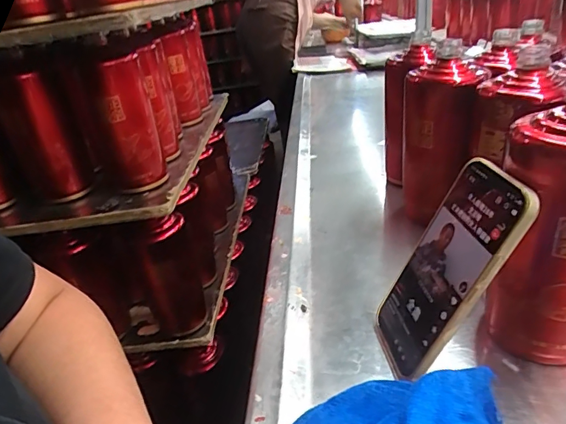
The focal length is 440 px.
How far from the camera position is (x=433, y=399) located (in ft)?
0.806

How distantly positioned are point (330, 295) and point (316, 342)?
2.45 inches

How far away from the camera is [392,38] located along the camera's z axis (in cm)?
129.8

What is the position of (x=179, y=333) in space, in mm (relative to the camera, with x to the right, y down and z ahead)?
(-148, 173, 623)

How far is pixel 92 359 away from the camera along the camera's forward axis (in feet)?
0.953

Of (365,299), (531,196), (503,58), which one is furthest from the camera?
(503,58)

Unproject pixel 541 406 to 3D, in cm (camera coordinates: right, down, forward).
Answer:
(17.3, 13.1, 29.4)

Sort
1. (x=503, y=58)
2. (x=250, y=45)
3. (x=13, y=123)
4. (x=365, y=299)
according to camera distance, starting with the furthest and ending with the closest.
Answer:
(x=250, y=45), (x=13, y=123), (x=503, y=58), (x=365, y=299)

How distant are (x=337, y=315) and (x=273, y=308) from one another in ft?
0.189

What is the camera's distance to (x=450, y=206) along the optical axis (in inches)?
12.74

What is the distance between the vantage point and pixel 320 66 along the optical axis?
4.602 feet

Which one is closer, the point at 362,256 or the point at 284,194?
the point at 362,256

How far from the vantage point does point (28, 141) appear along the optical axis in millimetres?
524

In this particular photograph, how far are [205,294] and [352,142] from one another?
1.100 m

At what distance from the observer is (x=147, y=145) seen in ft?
1.771

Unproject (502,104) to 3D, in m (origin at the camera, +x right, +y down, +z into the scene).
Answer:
(0.187, -0.092, 0.375)

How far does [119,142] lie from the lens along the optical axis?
0.522 metres

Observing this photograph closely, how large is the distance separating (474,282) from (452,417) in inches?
3.28

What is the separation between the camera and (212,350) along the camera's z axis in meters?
0.657

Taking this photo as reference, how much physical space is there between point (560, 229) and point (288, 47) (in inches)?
49.93

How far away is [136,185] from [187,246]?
11.7 centimetres

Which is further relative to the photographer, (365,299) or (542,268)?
(365,299)

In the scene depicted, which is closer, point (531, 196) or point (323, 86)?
point (531, 196)
